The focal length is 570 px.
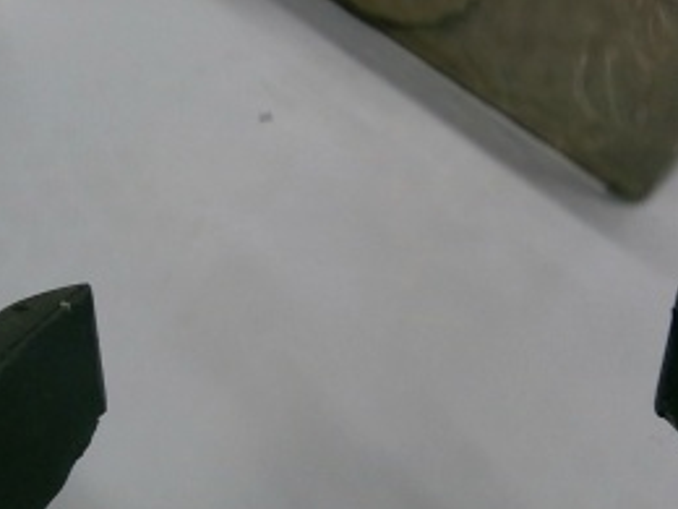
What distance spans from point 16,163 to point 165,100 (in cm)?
6.6

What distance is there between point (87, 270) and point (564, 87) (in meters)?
0.19

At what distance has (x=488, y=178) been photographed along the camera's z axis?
9.01 inches

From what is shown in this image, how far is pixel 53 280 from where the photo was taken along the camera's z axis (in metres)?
0.20

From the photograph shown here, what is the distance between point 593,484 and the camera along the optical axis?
170mm

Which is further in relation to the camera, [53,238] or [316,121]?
[316,121]

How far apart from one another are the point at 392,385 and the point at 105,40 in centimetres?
20.9

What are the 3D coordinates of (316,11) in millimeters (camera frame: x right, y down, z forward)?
(-11, -119, 281)

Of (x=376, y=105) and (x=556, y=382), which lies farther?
(x=376, y=105)

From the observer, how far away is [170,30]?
0.27 m

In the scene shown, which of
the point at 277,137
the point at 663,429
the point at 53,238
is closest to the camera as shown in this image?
the point at 663,429

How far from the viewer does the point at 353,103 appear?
0.25m

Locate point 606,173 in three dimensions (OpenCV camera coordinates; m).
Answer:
(0.103, -0.031, 0.220)

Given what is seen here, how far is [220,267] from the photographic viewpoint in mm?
204

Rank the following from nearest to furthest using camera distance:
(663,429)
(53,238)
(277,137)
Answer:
(663,429)
(53,238)
(277,137)

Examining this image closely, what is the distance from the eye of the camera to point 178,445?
0.17 meters

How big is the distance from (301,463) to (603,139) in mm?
158

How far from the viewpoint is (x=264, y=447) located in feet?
0.56

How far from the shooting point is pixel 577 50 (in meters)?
0.20

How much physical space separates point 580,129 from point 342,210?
0.10 m

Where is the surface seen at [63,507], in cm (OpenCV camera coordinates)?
(-8.0, 7.4, 16.1)

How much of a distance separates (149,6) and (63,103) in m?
0.07
